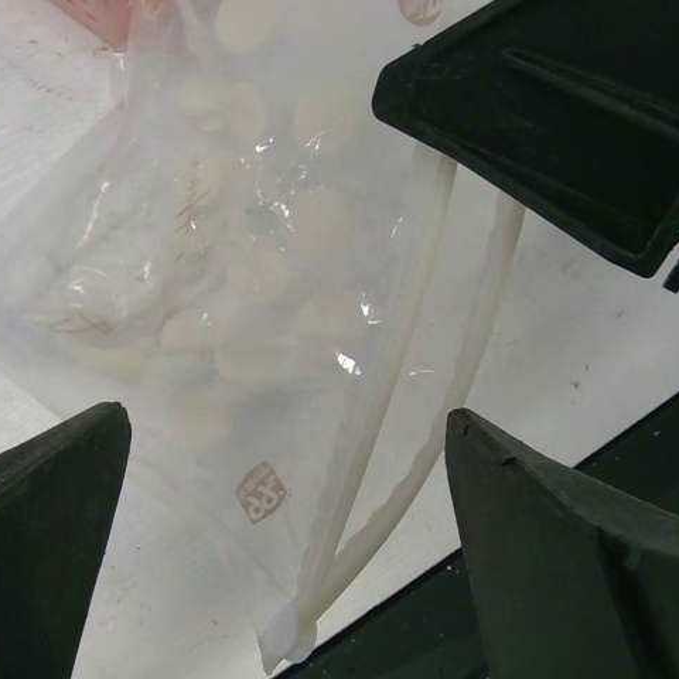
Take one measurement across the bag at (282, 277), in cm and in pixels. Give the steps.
Actual span ~ 25.9 cm
Edges: (77, 146), (465, 394)
Apparent span = sqrt((465 - 77)**2 + (394 - 146)**2) = 460 px
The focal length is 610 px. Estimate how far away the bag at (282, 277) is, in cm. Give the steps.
Distance = focal length * actual span / apparent span = 610 * 25.9 / 460 = 34.3 cm
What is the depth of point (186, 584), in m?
0.328
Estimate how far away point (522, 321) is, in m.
0.355
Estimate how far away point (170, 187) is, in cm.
34.7
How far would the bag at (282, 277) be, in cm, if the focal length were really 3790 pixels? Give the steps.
Distance = focal length * actual span / apparent span = 3790 * 25.9 / 460 = 213.4 cm
